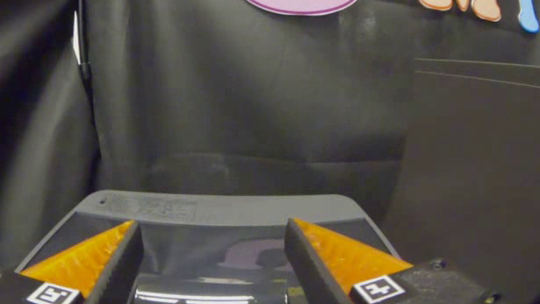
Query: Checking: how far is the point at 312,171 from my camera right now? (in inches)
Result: 9.6in
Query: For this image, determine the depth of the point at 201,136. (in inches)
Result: 8.9in
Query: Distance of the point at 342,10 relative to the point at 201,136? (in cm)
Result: 16.3cm
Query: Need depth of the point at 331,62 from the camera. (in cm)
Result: 21.2cm
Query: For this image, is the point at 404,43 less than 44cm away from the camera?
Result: yes
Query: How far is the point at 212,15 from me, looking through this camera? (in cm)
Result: 19.5cm
